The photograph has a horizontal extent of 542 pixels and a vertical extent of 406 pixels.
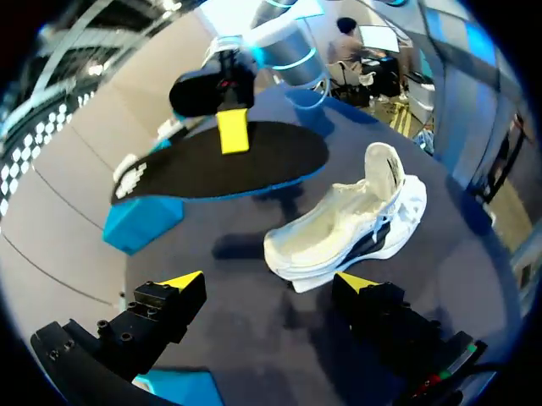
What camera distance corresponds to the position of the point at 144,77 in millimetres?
1405

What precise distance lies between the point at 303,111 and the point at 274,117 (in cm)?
11.2

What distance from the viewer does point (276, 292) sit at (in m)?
0.279

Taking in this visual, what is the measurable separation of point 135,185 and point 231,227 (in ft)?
0.899

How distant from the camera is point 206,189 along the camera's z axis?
0.400 ft

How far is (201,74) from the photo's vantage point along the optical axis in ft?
0.521

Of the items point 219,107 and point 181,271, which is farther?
point 181,271

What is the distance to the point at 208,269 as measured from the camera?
1.157 feet

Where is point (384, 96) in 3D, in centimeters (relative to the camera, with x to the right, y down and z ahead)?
(143.2, -138.2, 157.9)

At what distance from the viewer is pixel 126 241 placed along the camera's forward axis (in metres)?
0.439

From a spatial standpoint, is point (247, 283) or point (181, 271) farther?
point (181, 271)

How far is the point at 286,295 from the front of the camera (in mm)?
269

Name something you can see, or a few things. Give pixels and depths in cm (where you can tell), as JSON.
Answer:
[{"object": "insole", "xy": [221, 165], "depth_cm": 13.4}, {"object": "shoe", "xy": [356, 223]}]

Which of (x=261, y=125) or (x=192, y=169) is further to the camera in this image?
(x=261, y=125)

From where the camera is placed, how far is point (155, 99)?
67.36 inches

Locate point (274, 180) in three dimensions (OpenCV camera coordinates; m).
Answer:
(0.004, -0.019, 0.126)

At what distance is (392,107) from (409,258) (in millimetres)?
2208

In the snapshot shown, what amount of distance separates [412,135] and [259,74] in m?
1.806
